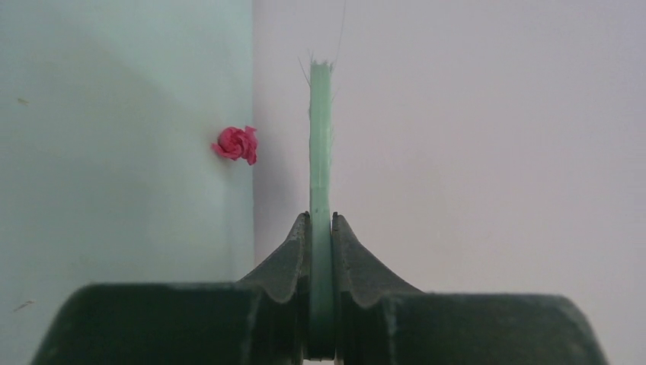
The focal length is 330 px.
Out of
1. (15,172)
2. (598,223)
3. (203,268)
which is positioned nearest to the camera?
(15,172)

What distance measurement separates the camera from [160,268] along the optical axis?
0.186 m

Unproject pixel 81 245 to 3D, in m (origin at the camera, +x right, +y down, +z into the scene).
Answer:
(-0.105, 0.027, 0.139)

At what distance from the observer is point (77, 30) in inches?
5.87

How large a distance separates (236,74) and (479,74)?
9.50 inches

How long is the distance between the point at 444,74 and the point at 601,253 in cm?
20.7

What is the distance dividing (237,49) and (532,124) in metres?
0.297

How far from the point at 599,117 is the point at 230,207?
335 millimetres

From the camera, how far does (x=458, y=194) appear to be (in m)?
0.299

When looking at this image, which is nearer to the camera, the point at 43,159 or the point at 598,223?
the point at 43,159

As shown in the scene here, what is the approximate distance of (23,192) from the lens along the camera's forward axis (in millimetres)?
119

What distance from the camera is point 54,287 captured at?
12.6cm

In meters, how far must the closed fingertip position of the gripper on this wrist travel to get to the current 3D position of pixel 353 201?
0.170

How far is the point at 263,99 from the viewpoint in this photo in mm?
367

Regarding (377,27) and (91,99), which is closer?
(91,99)

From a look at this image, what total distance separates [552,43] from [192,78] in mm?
332

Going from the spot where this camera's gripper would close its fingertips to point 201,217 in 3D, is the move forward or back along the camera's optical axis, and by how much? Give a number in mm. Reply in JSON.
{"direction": "forward", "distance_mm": 84}

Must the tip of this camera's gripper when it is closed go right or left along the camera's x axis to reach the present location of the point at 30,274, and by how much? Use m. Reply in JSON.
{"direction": "left", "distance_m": 0.106}

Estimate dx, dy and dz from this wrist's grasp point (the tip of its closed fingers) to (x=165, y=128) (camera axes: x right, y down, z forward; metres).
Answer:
(-0.099, -0.051, 0.055)

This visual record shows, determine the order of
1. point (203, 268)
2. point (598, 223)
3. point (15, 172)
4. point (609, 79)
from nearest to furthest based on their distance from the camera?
point (15, 172) → point (203, 268) → point (598, 223) → point (609, 79)

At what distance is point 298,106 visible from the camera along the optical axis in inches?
14.05

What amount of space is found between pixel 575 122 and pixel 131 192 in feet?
1.159

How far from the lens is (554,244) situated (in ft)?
0.893

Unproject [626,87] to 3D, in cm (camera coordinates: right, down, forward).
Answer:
(26.9, -8.5, 29.1)

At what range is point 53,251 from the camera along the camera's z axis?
0.127m

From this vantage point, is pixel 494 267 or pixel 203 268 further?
pixel 494 267

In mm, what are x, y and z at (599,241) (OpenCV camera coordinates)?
(224, 48, 266)
